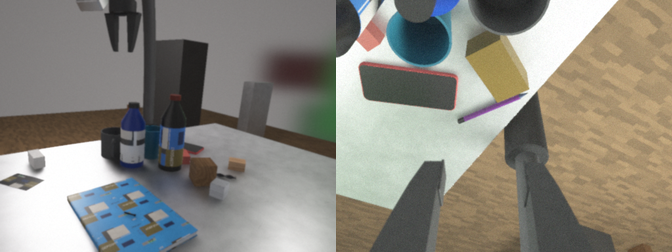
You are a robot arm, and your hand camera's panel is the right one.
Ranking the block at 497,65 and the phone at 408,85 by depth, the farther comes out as the phone.
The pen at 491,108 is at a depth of 51 centimetres.
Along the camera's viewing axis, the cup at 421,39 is 38 centimetres out.
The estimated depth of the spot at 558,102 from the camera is 162 centimetres.
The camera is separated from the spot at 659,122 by 175 centimetres.
